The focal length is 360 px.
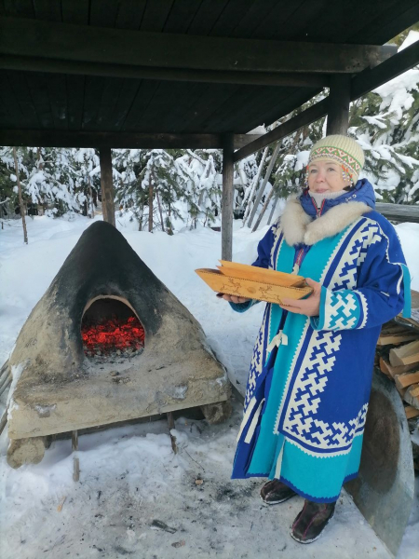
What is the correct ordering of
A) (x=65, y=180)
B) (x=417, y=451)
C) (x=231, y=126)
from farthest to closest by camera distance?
(x=65, y=180), (x=231, y=126), (x=417, y=451)

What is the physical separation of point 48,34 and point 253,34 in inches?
52.7

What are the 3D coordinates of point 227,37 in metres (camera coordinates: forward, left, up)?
(2.51, -0.13, 1.67)

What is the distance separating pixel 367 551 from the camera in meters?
1.91

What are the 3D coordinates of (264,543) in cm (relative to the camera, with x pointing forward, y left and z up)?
(198, -30, -144)

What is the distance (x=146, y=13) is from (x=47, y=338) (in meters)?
2.32

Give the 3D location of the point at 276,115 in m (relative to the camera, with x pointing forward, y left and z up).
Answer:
(4.62, -0.85, 2.09)

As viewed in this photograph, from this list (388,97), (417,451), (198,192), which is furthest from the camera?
(198,192)

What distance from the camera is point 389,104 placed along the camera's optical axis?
862 cm

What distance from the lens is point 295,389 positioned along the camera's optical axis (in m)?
1.80

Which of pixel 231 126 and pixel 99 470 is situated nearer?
pixel 99 470

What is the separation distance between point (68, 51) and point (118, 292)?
177 centimetres

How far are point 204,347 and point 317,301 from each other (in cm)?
179

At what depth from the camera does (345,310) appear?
1457 mm

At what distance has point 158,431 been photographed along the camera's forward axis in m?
2.90

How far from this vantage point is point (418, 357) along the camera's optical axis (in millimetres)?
2178

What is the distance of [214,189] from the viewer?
13.1 m

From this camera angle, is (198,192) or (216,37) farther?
(198,192)

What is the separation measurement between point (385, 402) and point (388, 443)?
0.22 m

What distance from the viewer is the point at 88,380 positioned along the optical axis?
105 inches

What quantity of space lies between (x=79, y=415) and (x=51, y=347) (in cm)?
60

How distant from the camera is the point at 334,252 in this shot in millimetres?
1647

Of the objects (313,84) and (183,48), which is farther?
(313,84)
